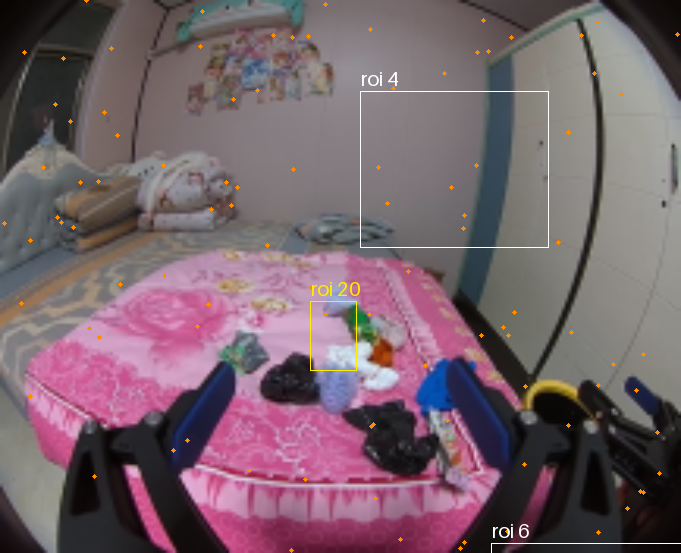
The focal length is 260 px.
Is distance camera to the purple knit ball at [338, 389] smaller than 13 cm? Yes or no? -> No.
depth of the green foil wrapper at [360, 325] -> Approximately 49.2 cm.
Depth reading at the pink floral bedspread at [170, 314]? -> Approximately 46.5 cm.
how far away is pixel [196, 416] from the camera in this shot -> Approximately 7.1 cm.
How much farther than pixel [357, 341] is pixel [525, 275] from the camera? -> Approximately 65.6 cm.
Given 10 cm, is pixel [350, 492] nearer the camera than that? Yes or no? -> No.
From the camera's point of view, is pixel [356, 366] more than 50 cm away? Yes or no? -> No.
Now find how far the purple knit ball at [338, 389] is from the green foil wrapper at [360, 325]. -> Approximately 20.2 cm.
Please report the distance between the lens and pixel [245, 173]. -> Approximately 173.4 cm.
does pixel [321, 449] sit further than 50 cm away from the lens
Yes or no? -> No.
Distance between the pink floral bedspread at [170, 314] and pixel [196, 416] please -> Approximately 50.2 cm.
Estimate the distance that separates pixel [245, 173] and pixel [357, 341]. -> Approximately 174.6 cm.
